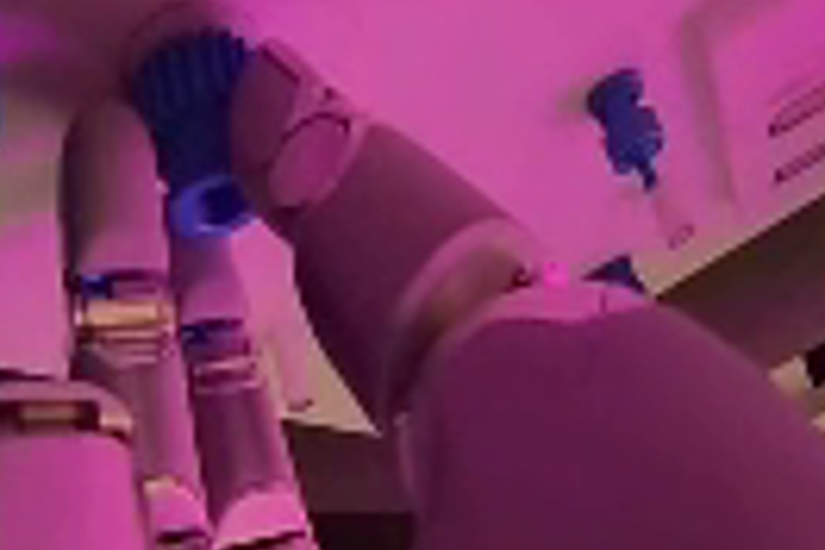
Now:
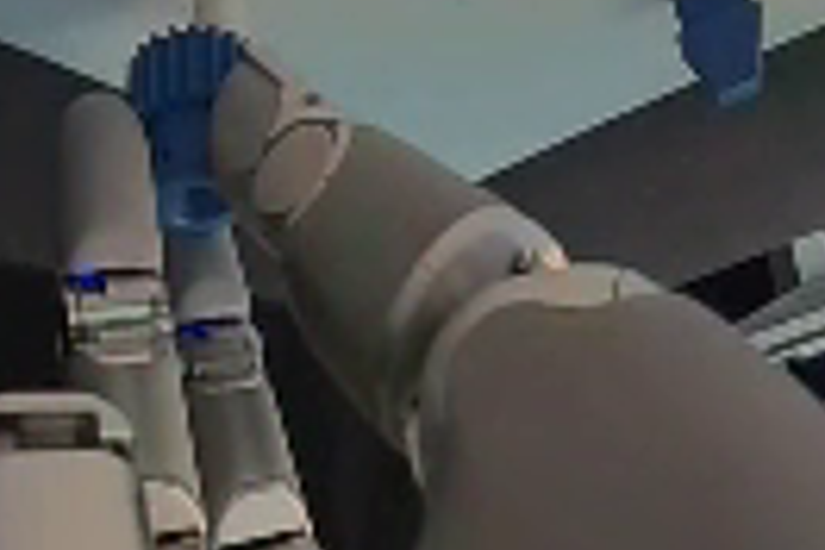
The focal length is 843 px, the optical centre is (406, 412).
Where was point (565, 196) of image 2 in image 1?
hidden
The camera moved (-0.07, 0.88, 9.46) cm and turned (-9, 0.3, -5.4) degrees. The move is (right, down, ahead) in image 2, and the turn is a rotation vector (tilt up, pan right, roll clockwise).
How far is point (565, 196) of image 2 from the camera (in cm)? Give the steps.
In image 1: hidden, so can't triangulate
Depth ≈ 32.6 cm
